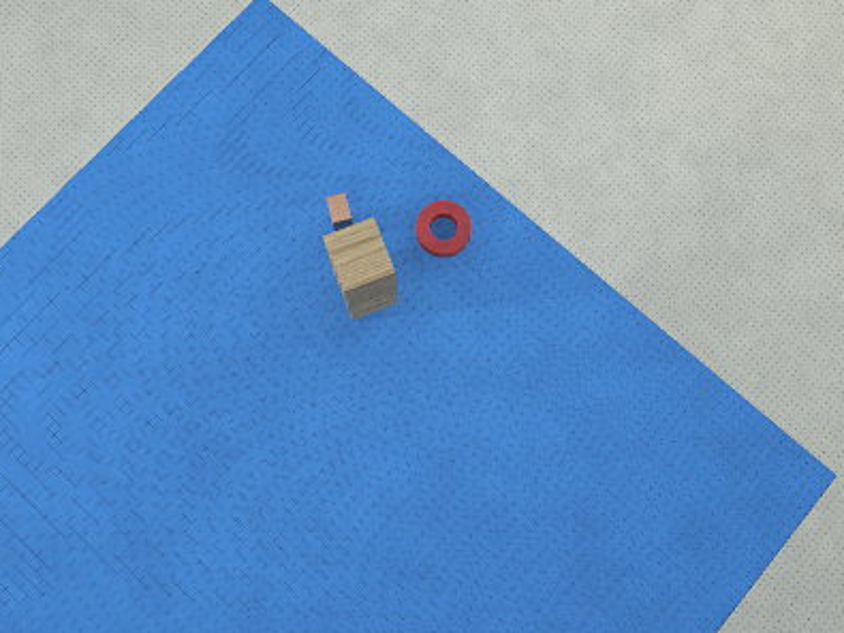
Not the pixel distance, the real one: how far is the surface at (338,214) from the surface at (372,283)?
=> Around 118 mm.
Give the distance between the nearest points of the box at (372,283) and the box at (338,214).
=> Around 28 mm.
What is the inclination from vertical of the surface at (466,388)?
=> Around 90 degrees.
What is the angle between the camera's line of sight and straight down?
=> Around 11 degrees.
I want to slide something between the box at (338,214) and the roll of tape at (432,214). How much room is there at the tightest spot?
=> Around 70 mm.
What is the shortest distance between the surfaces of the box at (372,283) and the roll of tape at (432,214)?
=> Around 48 mm.
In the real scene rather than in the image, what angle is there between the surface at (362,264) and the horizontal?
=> Around 0 degrees.
